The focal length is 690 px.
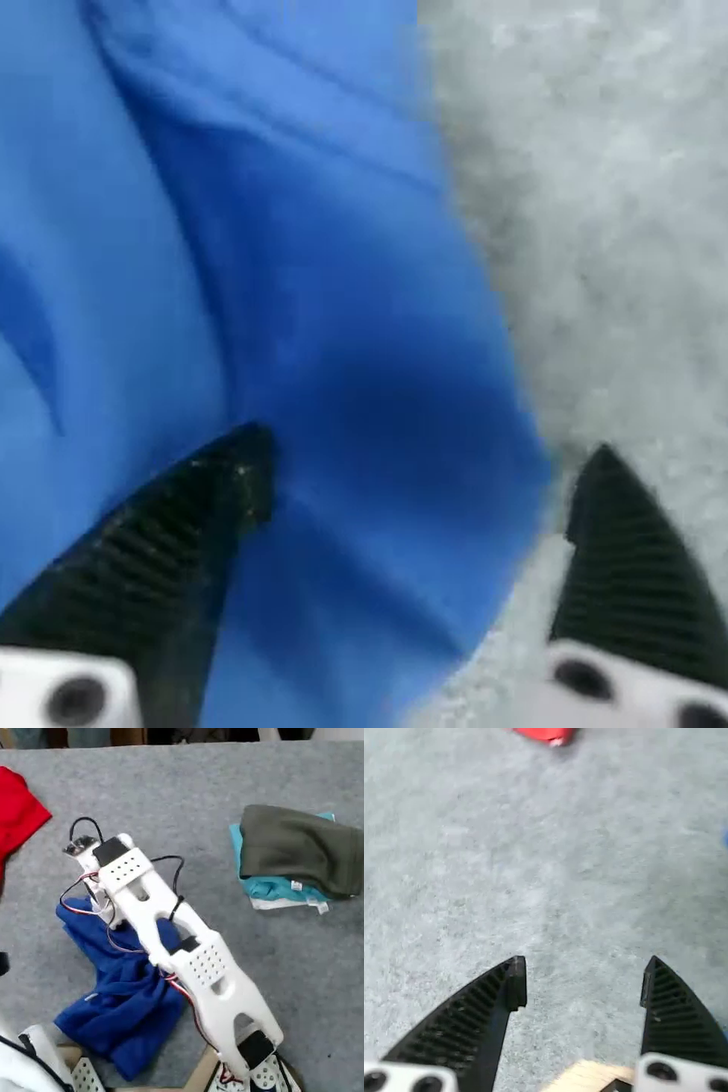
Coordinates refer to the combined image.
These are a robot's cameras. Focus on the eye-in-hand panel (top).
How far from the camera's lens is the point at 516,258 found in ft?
0.379

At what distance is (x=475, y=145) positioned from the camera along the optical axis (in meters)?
0.105

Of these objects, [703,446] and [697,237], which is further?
[703,446]

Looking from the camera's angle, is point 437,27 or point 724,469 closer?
point 437,27

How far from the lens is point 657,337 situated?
12.5cm

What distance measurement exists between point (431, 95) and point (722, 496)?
0.332 ft

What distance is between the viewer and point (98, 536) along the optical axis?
0.097 meters

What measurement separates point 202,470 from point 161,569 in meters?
0.024

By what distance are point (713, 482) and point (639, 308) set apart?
1.80 inches

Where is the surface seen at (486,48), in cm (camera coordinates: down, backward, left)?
(-4.4, -9.7, -1.7)

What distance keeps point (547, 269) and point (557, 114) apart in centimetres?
2.5

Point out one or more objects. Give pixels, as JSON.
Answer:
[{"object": "blue shirt", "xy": [214, 272]}]

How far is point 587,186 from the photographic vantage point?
109mm

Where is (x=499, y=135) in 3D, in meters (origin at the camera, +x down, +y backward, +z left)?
(-0.034, -0.104, -0.020)

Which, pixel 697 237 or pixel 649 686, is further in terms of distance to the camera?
pixel 697 237

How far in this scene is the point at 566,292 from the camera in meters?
0.120

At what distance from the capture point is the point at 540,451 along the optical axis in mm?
137

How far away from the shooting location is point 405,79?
9.9cm
